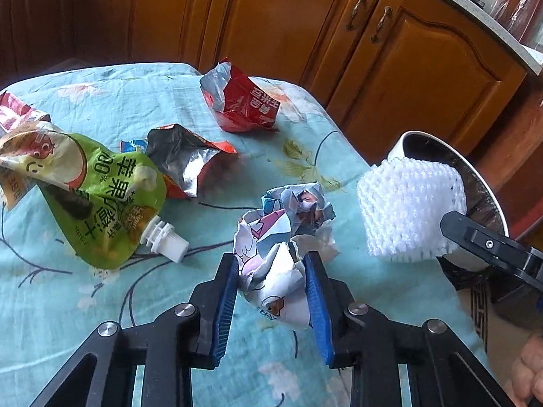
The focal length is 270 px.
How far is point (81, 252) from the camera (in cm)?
12.3
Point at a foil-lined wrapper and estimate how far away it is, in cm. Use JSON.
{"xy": [186, 161], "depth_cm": 17.4}
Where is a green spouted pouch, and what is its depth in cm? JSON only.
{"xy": [97, 191], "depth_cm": 13.0}
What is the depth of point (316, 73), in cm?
70.6
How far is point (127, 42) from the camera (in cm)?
83.8
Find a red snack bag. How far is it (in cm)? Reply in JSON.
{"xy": [242, 101], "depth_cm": 20.5}
